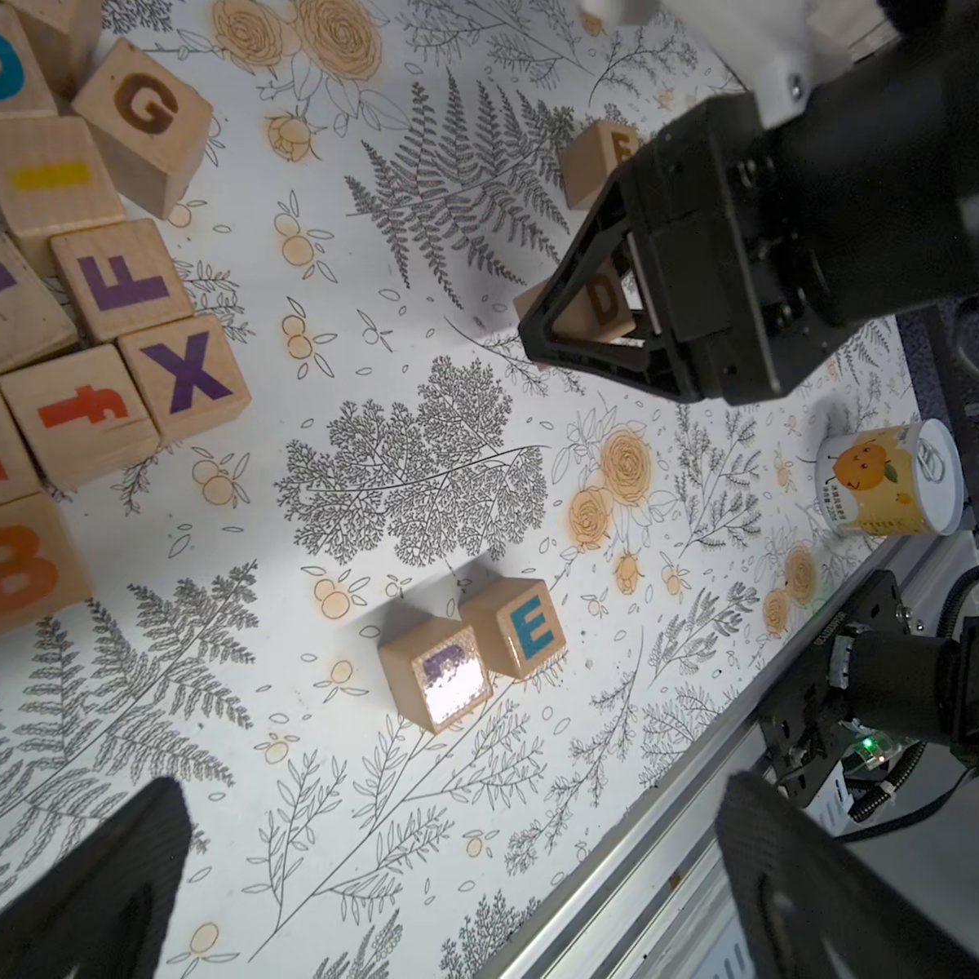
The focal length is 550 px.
Query: sideways move needed to align with the can located at (889, 480)? I need it in inches.
Result: Right by 11.9 inches.
Query: Going 4 inches along the direction the fingers point: short of the can located at (889, 480) still? Reply YES or NO.
Result: YES.
